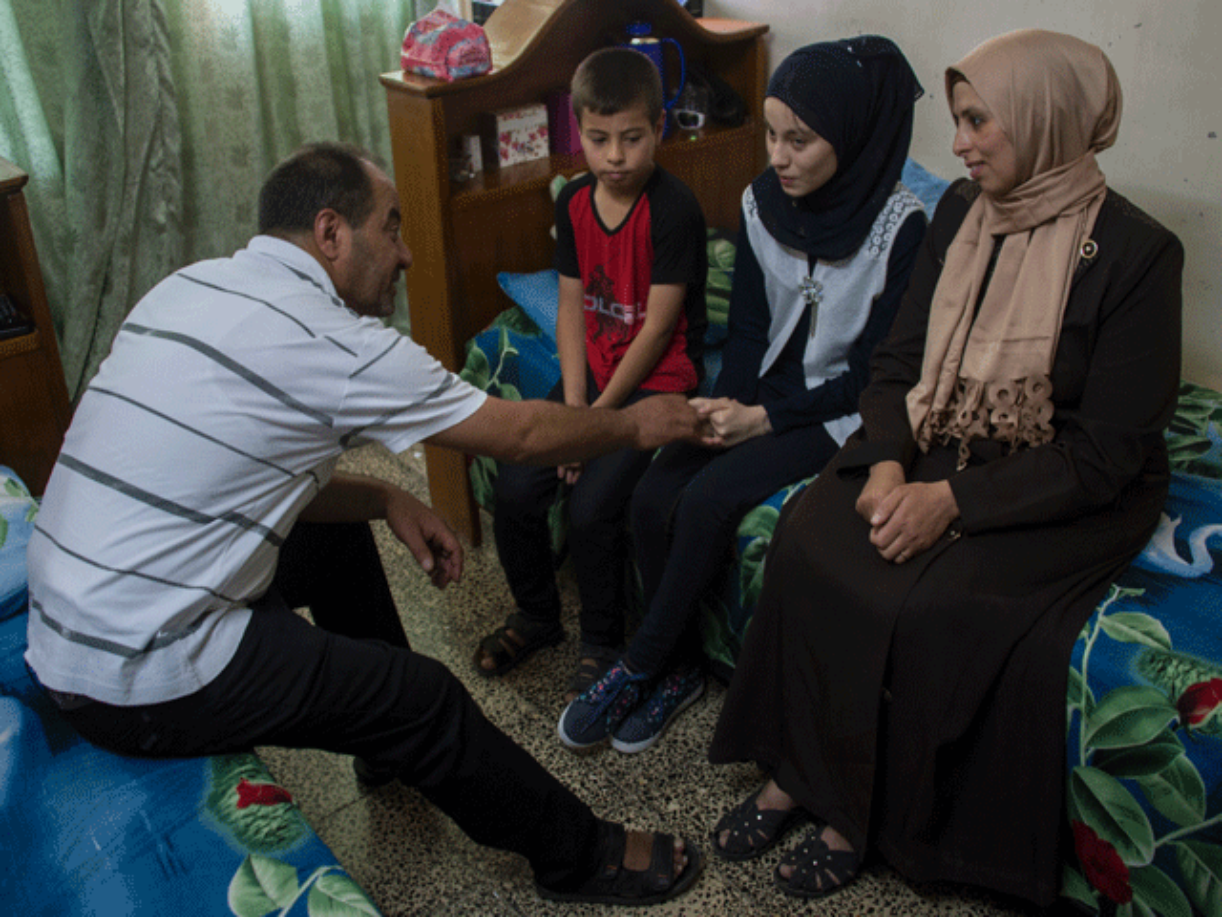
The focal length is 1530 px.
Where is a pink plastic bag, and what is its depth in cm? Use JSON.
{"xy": [445, 48], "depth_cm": 301.5}
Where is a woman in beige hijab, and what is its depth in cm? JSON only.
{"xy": [970, 505], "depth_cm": 232.0}
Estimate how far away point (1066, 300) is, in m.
2.30
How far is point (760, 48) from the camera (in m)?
3.56
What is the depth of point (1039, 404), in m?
2.36
